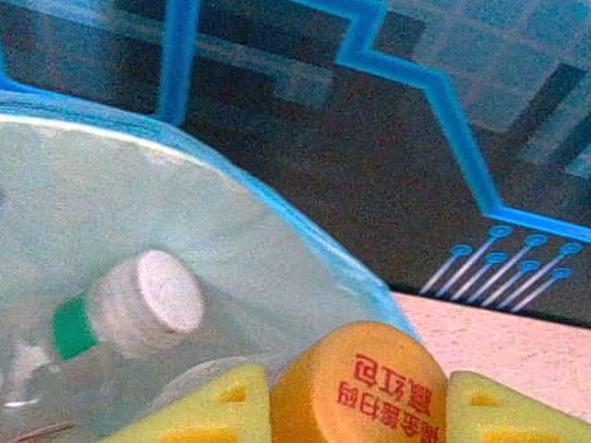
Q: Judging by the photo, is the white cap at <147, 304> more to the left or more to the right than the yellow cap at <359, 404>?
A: Left
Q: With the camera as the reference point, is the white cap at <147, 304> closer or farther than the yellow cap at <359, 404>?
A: Farther
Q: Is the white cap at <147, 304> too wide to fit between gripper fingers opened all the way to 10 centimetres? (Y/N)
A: N
